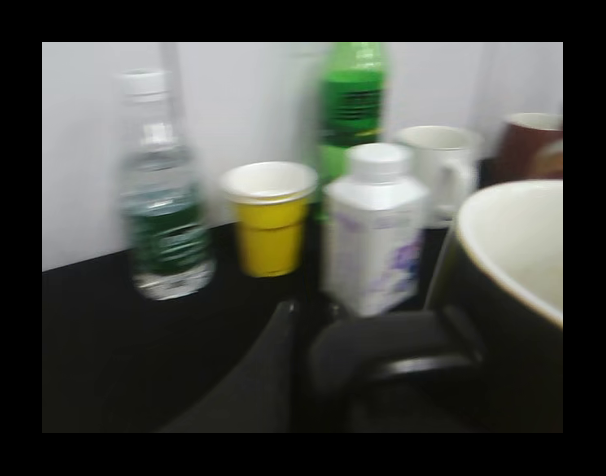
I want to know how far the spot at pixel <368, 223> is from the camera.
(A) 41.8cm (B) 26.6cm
B
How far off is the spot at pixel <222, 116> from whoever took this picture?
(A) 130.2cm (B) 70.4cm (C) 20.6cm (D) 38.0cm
D
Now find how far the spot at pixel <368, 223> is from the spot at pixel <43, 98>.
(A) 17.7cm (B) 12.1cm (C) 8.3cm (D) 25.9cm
D
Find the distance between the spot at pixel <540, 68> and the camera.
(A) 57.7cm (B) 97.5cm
A
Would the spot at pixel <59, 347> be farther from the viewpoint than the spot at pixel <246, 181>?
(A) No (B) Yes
A
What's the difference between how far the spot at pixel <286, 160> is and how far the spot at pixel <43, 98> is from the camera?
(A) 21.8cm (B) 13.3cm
B
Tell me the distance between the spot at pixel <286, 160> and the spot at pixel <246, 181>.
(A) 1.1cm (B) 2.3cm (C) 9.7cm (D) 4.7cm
C
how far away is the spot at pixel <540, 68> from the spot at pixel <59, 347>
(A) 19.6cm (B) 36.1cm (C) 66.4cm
C
